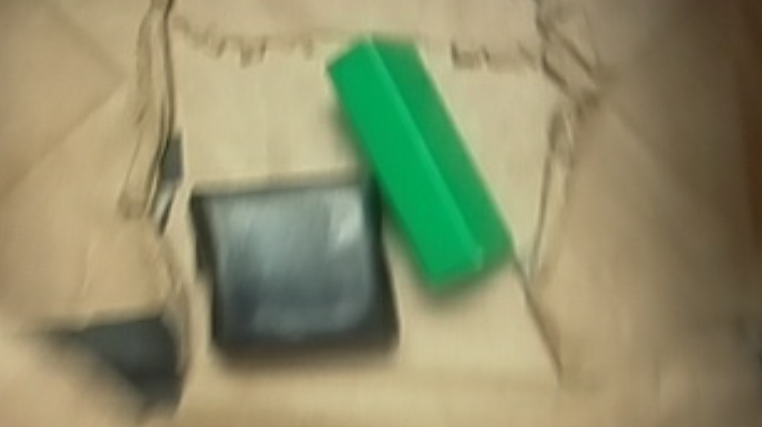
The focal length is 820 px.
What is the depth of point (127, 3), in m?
0.23
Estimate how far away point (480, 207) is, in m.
0.20
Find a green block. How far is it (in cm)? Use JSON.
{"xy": [443, 207], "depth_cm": 19.5}
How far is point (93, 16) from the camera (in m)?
0.23
